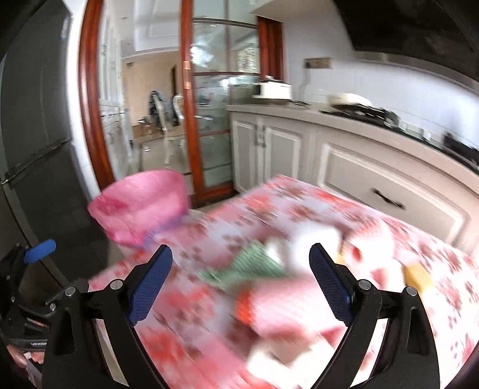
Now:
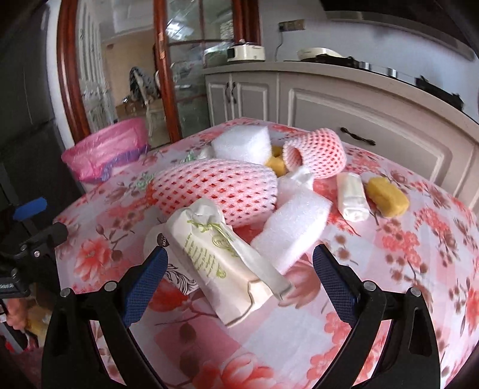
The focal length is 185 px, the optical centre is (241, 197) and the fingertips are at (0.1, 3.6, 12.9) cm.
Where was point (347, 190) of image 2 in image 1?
[388, 281]
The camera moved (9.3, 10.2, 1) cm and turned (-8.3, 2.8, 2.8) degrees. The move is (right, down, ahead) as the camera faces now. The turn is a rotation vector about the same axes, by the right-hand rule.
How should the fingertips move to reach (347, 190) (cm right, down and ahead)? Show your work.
Match in image 1: (388, 281)
Lens distortion: too large to triangulate
Estimated depth ≈ 21.5 cm
Right of the camera ≈ 13.9 cm
Down from the camera ≈ -0.9 cm
Offset = (right, down, depth) - fingertips = (13.9, -0.9, 21.5) - (0.1, 3.6, 12.9) = (13.8, -4.5, 8.6) cm
Would the fingertips close on that exact spot? no
